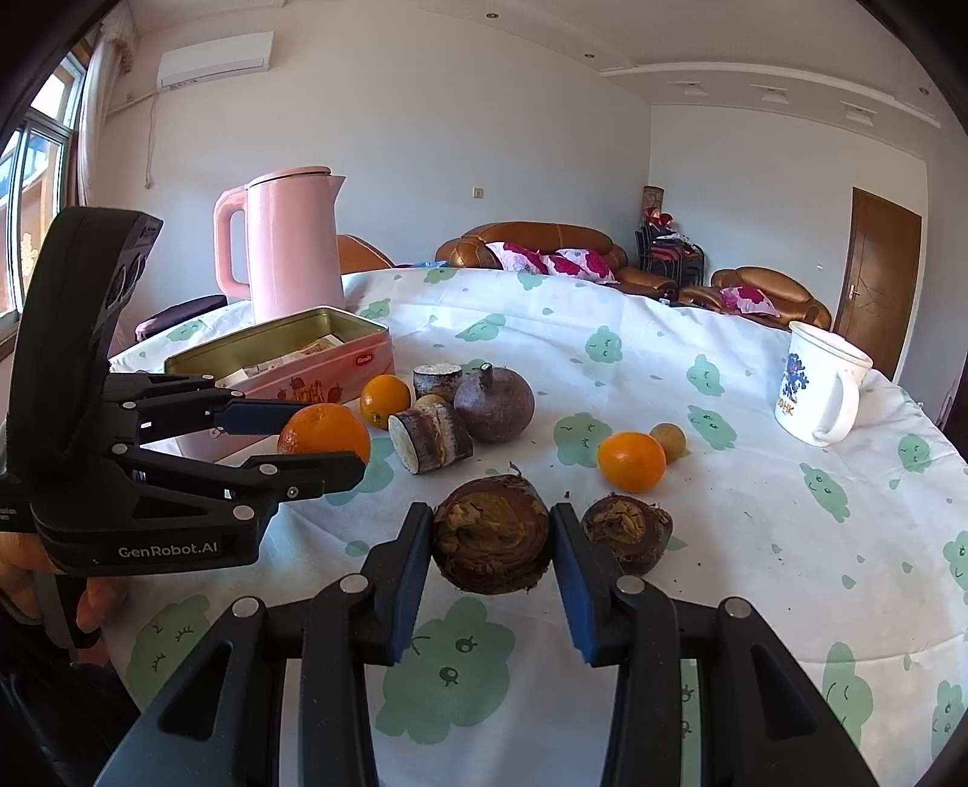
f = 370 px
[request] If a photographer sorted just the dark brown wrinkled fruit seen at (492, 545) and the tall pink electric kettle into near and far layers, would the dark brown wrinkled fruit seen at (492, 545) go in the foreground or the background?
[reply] the foreground
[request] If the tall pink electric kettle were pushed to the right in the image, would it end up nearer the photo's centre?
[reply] yes
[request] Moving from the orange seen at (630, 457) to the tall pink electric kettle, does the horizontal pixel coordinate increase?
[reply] no
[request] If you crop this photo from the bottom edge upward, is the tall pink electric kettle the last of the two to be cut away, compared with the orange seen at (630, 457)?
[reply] yes
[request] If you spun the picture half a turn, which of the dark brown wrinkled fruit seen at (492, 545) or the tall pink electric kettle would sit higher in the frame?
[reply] the dark brown wrinkled fruit
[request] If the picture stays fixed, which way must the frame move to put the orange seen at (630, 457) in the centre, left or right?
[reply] right
